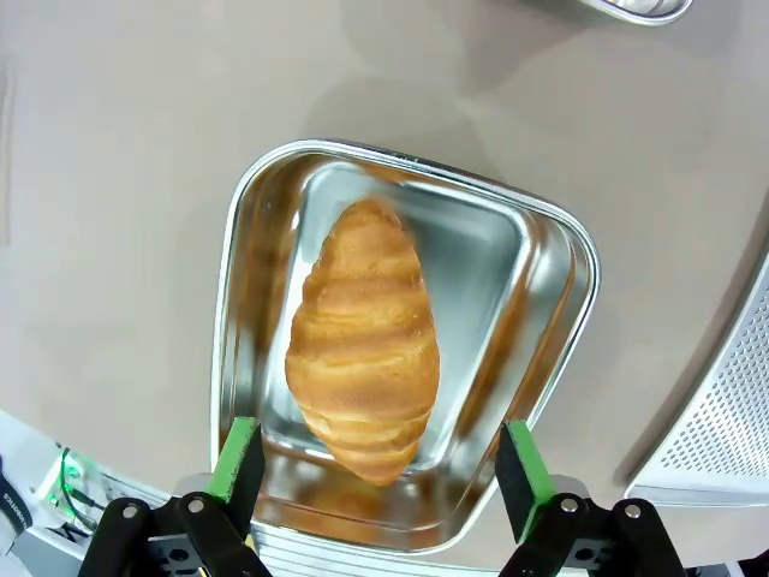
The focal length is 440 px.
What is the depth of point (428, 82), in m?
0.162
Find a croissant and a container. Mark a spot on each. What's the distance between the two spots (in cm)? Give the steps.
Croissant: at (364, 338), depth: about 16.9 cm
Container: at (561, 271), depth: about 15.8 cm
Difference across the image: about 8.0 cm
Depth difference = 16.9 - 15.8 = 1.1 cm
Straight-line distance = sqrt(difference across the image^2 + depth difference^2) = sqrt(8.0^2 + 1.1^2) = 8.1 cm
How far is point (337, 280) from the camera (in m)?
0.168
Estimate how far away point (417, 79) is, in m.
0.162
